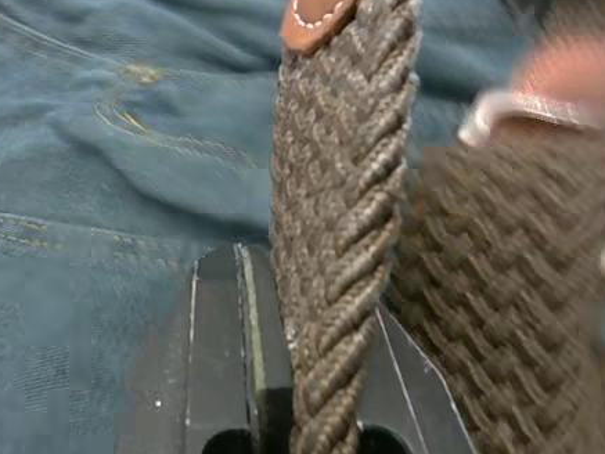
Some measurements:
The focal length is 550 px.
1. Give me the depth of the spot at (301,94). I need it in centimeters.
Roughly 7.7 centimeters.
2. From the spot at (20,342), how far is the spot at (159,429)? I need it in centimeters.
That's roughly 12.3 centimeters.
3. The spot at (283,337) closer than the spot at (198,220)? Answer yes or no.
yes
4. Tell me how far it is between the spot at (301,94) and the spot at (198,220). I need it in centimeters.
I get 10.3 centimeters.
5. Check the photo: how much farther is the spot at (20,342) than the spot at (159,429)? I need it in centimeters.
Around 10.0 centimeters, I think.
6. Camera distance of the spot at (309,87)? I need it in centimeters.
Roughly 7.6 centimeters.
7. How far away does the spot at (314,147) sit from the point where this was shot? I need it in centimeters.
Roughly 7.1 centimeters from the viewpoint.
